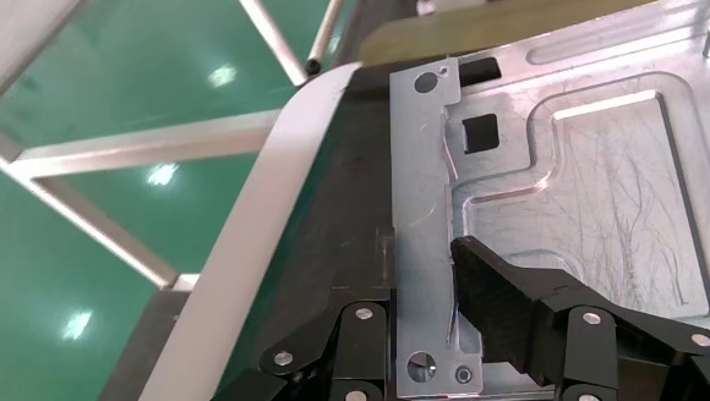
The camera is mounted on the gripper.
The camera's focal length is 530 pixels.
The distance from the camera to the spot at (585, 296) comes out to 12 cm.
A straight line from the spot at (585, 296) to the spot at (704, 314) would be 6 cm long.
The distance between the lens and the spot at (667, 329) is 11 cm.
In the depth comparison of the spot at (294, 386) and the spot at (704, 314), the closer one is the spot at (294, 386).
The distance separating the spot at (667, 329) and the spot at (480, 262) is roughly 5 cm.
